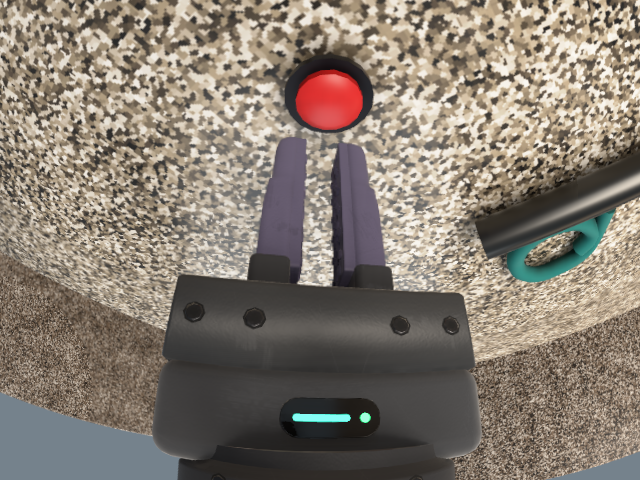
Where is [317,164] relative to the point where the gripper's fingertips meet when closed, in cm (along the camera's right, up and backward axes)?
(-0.1, 1.4, -7.4)

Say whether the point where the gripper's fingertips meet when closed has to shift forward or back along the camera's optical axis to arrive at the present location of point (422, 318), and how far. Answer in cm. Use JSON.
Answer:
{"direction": "back", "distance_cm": 5.5}

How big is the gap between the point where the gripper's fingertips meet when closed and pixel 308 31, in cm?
6.3

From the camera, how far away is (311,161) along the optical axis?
7.80 inches

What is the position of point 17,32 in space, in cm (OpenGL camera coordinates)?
(-16.9, 11.6, -10.2)

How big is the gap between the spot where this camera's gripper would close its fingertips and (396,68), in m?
0.067

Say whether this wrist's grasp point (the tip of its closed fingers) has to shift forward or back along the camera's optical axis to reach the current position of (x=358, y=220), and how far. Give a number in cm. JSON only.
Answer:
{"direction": "back", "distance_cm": 2.8}

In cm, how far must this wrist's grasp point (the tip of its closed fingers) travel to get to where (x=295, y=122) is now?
5.9

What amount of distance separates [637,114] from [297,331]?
0.259m

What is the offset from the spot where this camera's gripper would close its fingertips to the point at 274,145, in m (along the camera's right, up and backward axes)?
(-0.027, 0.023, -0.061)

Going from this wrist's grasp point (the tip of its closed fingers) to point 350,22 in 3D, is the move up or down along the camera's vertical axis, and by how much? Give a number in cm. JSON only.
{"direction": "up", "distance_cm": 6.5}

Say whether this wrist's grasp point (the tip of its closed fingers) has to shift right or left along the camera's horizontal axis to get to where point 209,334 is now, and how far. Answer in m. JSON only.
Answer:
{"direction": "left", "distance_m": 0.022}

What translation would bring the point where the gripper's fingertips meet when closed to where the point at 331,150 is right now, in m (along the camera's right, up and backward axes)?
(0.007, 0.020, -0.065)

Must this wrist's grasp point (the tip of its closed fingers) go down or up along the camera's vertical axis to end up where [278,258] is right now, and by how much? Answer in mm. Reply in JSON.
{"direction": "down", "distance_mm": 37}

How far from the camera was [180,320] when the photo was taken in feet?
0.207

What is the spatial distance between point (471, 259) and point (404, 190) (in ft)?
0.414

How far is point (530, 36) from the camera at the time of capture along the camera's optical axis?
0.393 ft

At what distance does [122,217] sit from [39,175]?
8.3 centimetres

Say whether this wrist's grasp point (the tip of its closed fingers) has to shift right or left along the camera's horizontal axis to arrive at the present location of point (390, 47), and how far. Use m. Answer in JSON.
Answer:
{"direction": "right", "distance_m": 0.034}

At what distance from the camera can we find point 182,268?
30.9 centimetres
